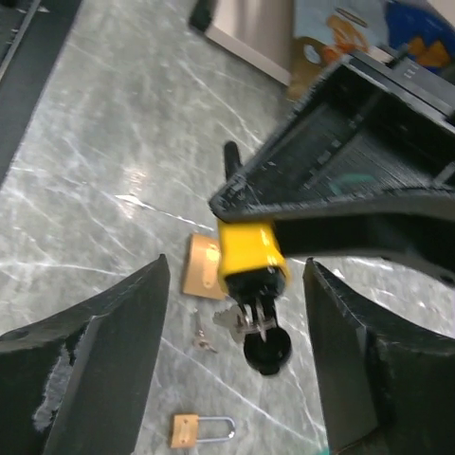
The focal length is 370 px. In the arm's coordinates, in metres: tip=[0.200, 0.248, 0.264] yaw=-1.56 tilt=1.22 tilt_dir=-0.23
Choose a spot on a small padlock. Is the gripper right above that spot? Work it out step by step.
Small padlock: pixel (185, 435)
Where the gripper would land: (234, 271)
Gap right in the image ~ 0.089 m, after correcting for the viewing angle (in raw pixels, the point is left of the landing spot)
Gap up in the image ~ -0.124 m
Image right, in the arm's axes = (cos(yaw), sin(yaw)) = (cos(-1.56), sin(-1.56)) = (0.011, -1.000)
Image up, in the arm's axes = (-sin(yaw), cos(yaw)) = (1.000, 0.011)
Move = gap right * image right + gap up * image up = 0.089 * (0.011, -1.000) + (-0.124) * (1.000, 0.011) = (-0.123, -0.090) m
Goal = tip + move = (0.200, 0.248) + (-0.123, -0.090) = (0.077, 0.158) m
Length of the move = sqrt((-0.123)**2 + (-0.090)**2) = 0.152 m
Lined up (within 0.02 m)? 0.152 >= 0.02, so no
